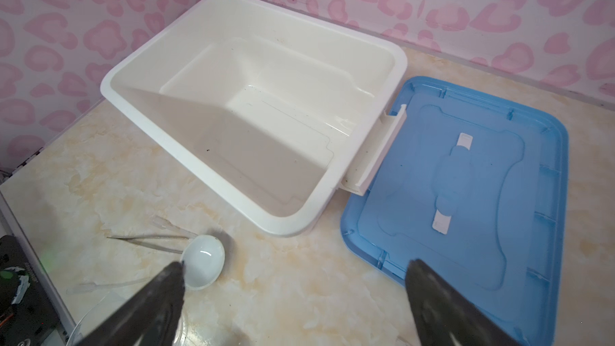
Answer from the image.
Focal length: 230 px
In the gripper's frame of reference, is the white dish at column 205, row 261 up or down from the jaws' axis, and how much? Down 0.209 m.
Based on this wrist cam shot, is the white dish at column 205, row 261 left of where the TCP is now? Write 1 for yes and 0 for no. 1
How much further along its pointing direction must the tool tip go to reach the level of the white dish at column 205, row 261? 0.165 m.
